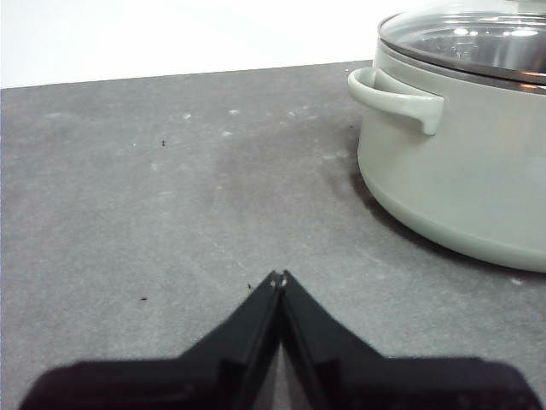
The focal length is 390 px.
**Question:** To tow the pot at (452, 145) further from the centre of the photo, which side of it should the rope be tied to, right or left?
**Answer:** right

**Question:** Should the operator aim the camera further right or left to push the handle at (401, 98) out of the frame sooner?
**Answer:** left

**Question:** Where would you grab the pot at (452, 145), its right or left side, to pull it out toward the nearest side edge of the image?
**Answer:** right

